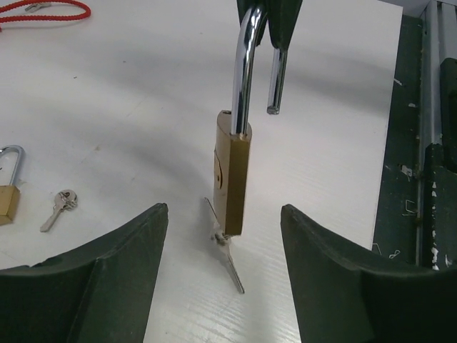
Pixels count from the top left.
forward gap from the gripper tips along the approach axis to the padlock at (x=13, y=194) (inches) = 1.4
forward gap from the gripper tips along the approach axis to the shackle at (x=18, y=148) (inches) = 3.3
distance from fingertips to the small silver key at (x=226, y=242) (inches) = 2.3
